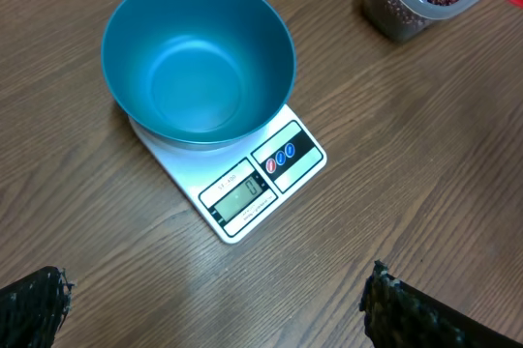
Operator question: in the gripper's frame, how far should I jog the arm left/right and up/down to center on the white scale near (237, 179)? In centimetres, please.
2.1 cm right; 7.6 cm down

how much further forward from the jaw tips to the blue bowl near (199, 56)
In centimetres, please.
approx. 28.6 cm

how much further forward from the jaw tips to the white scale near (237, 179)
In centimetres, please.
approx. 22.1 cm

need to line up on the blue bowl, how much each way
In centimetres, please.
2.0 cm left; 3.8 cm up

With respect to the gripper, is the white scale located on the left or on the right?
right

